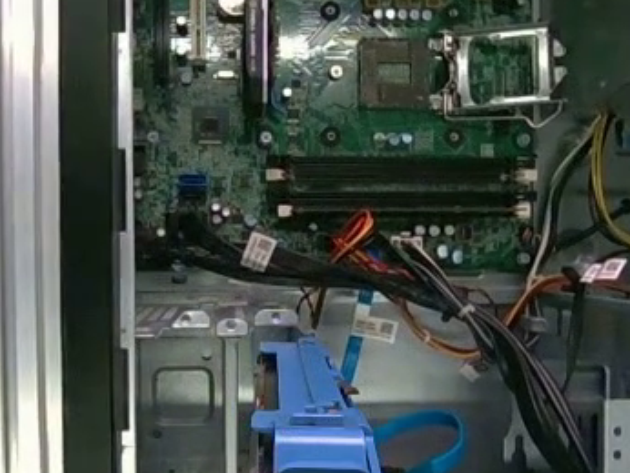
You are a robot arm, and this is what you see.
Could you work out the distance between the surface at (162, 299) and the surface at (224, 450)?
That's roughly 0.100 m.

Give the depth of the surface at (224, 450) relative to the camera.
The depth is 0.435 m.

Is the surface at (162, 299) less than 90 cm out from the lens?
yes

